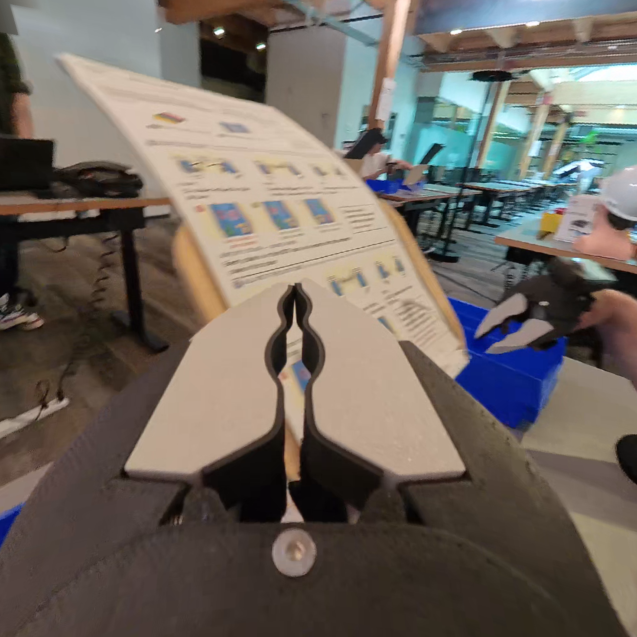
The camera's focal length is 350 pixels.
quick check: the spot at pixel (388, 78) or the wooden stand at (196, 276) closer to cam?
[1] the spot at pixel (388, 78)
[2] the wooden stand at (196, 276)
2

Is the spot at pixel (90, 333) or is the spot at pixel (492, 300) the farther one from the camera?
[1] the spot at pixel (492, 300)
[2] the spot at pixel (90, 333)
1

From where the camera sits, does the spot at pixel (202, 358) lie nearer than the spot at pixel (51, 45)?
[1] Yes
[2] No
1

